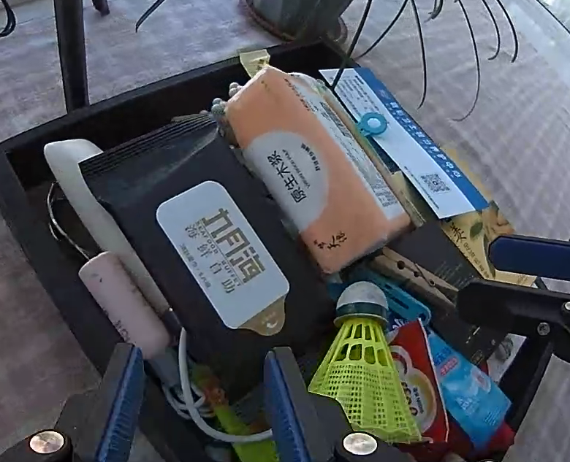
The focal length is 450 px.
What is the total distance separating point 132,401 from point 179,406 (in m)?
0.109

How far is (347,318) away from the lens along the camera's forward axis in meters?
0.212

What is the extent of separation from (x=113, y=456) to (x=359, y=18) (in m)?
0.599

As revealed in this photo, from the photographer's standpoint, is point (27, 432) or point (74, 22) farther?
point (74, 22)

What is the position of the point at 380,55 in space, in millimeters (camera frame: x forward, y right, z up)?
(525, 124, 216)

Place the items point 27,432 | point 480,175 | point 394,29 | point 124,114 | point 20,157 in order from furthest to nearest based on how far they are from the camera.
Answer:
point 394,29, point 480,175, point 124,114, point 20,157, point 27,432

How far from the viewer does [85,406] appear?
84 millimetres

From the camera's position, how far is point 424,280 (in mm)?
257

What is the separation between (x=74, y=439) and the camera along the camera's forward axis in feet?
0.239

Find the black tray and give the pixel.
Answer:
[25, 193]

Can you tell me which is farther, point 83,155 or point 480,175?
point 480,175

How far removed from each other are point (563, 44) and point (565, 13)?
0.879 ft

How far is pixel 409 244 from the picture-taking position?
0.271 m

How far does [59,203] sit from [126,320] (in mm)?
92

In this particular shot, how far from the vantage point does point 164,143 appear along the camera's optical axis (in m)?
0.225

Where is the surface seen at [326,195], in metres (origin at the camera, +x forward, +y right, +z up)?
(0.225, 0.021, 0.017)

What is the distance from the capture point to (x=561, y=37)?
117.9cm

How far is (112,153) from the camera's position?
212mm
